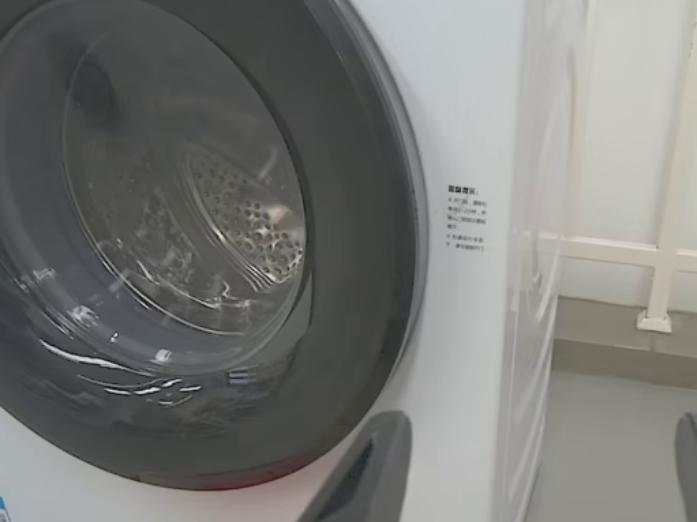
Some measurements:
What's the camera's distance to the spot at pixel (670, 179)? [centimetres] 129.5 cm
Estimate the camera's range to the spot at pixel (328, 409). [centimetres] 55.1 cm
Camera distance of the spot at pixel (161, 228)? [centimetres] 66.7 cm
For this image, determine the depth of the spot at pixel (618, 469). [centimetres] 99.3 cm
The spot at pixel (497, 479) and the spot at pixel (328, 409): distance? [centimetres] 16.4 cm
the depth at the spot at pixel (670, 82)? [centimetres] 132.5 cm
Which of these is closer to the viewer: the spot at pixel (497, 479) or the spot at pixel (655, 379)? the spot at pixel (497, 479)
